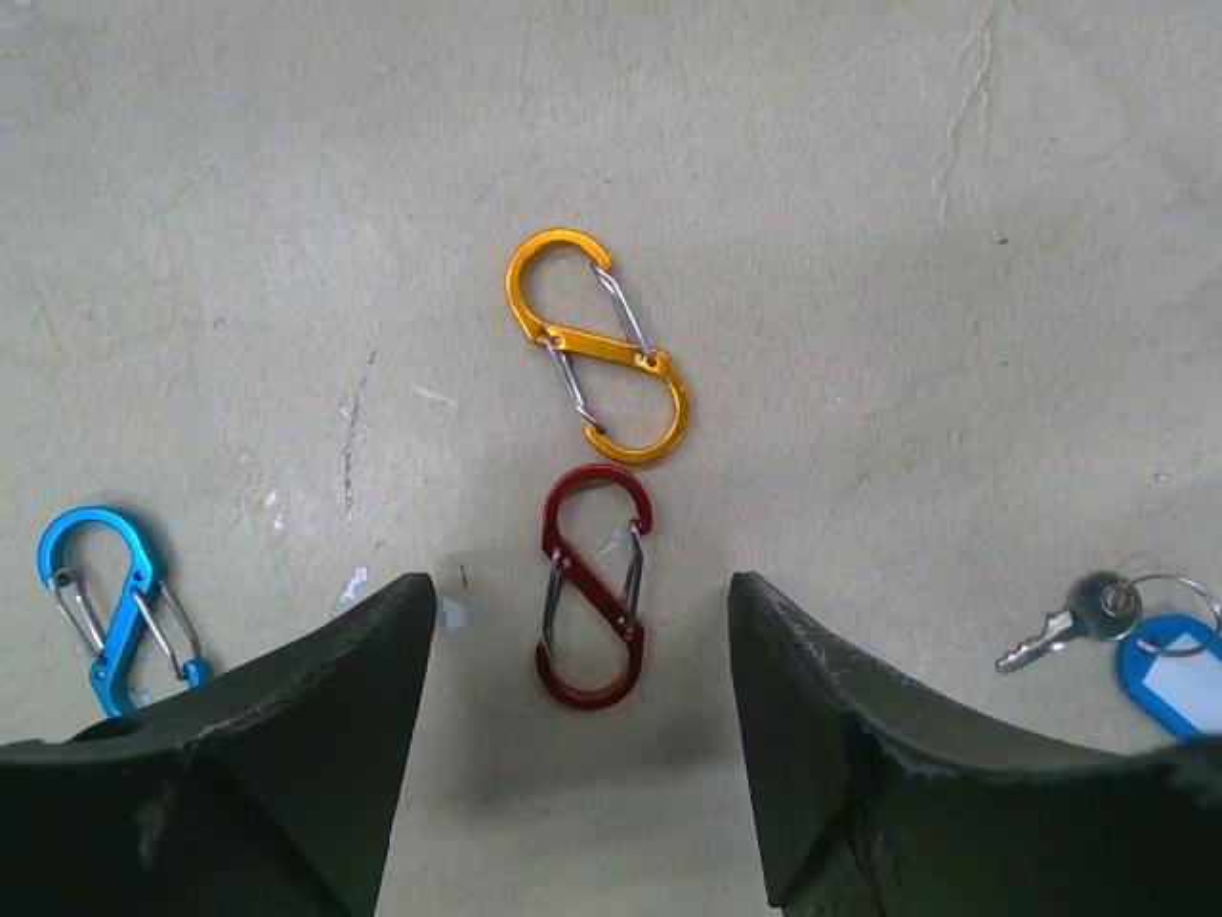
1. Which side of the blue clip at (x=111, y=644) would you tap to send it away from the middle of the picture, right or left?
Right
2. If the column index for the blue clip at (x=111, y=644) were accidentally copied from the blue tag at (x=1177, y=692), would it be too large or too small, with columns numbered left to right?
Too large
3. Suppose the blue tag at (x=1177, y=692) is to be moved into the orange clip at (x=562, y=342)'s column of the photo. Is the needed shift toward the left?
Yes
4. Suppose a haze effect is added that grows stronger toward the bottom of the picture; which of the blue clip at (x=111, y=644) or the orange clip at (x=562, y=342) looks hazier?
The blue clip
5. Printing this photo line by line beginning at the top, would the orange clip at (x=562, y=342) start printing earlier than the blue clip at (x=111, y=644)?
Yes
